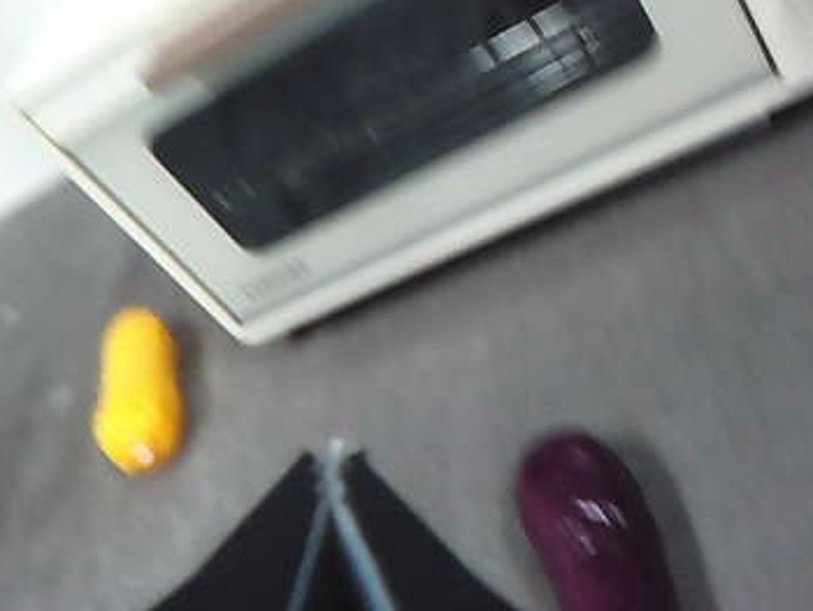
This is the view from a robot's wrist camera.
To point right at the purple vegetable @ (605,558), I need to shift 8.3 cm to the right and 13.2 cm down.
Only counting the approach direction, the purple vegetable @ (605,558) is forward of the fingertip plane by 17.1 cm.
